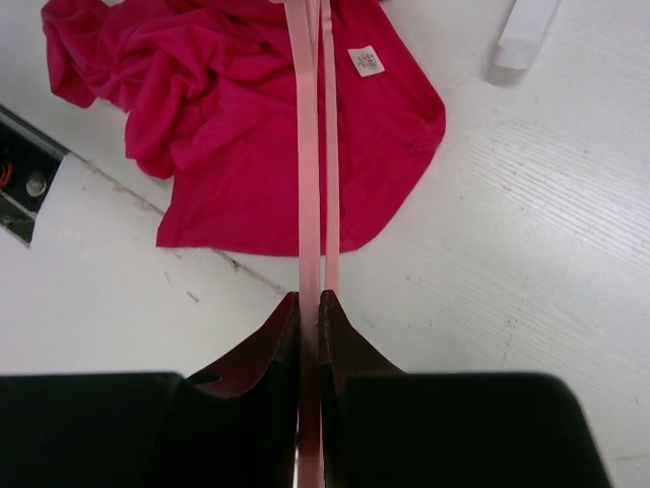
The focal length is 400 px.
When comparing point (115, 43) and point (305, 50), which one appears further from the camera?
point (115, 43)

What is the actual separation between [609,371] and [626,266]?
0.081 metres

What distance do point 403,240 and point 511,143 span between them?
118mm

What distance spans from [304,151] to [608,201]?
0.276 meters

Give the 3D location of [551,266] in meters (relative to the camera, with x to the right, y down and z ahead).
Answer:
(0.178, 0.016, 0.315)

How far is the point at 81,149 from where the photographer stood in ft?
1.510

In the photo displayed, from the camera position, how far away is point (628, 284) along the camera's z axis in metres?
0.300

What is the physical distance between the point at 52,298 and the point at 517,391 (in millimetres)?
553

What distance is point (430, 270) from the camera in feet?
1.126

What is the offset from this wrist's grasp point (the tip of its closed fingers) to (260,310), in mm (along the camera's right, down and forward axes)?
(-59, 42, 238)

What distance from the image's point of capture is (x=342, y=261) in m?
0.365

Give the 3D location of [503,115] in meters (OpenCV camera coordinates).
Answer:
(0.145, -0.108, 0.329)

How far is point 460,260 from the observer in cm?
33.6

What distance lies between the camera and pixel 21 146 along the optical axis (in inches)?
18.97

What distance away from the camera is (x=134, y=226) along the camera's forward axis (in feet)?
1.422

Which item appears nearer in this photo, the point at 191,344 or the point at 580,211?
the point at 580,211

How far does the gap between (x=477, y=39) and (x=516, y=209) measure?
0.148m

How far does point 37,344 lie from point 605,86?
0.633 meters

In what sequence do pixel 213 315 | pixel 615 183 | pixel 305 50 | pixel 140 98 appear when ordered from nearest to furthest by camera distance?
pixel 305 50
pixel 615 183
pixel 140 98
pixel 213 315

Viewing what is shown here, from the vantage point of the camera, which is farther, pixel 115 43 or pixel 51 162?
pixel 51 162

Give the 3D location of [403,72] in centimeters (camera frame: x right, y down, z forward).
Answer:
(6.5, -14.7, 33.7)

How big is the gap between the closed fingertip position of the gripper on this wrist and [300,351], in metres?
0.047

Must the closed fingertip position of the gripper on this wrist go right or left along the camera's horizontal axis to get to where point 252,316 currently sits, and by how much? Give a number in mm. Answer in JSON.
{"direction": "left", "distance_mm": 67}

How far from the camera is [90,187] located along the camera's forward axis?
0.453m

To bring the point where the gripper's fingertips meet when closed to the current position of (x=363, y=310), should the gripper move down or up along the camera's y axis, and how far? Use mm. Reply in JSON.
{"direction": "down", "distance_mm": 38}

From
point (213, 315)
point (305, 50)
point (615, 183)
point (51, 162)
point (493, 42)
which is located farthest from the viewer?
point (51, 162)

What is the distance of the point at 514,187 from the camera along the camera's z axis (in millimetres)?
325
